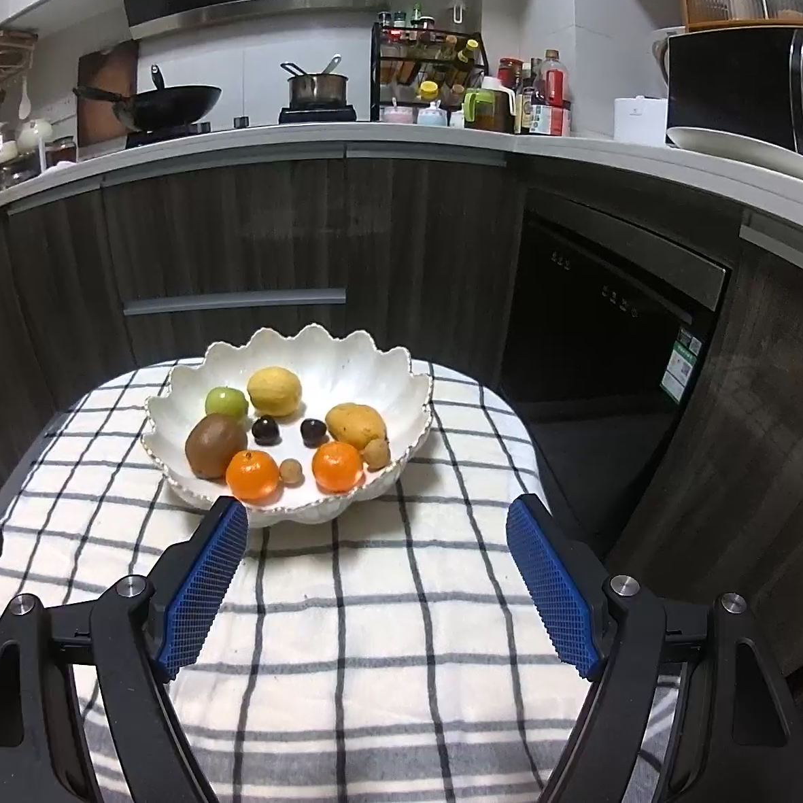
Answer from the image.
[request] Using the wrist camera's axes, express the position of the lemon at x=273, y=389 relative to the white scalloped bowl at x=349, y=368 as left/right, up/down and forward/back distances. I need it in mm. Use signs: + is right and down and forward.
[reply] -75, +25, -68
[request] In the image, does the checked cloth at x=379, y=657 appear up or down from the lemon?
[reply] down
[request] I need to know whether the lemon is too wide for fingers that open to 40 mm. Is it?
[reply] yes
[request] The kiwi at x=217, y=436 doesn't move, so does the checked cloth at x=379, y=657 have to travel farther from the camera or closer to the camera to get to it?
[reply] farther
